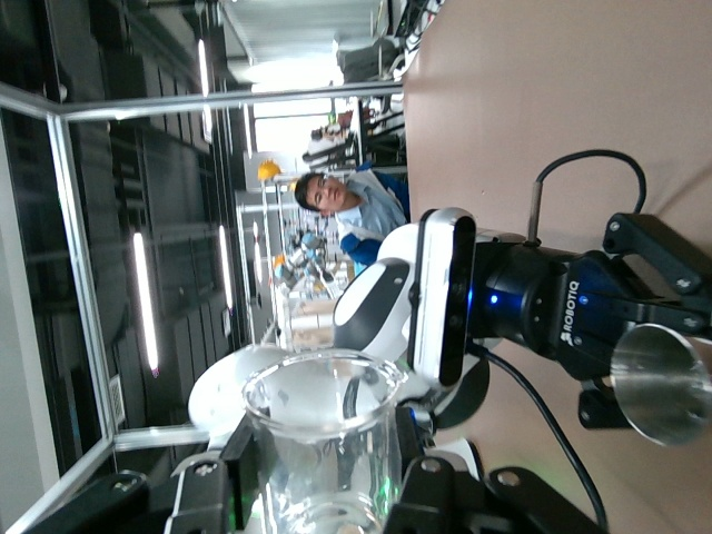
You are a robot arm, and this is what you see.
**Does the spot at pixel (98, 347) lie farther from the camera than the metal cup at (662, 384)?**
Yes.

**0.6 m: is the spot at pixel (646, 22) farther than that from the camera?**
No.

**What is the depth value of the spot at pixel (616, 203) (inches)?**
~16.5 in.

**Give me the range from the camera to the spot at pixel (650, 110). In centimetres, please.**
~36.4 cm.

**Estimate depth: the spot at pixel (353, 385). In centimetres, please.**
~16.1 cm.

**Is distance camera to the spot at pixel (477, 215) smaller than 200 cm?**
Yes.

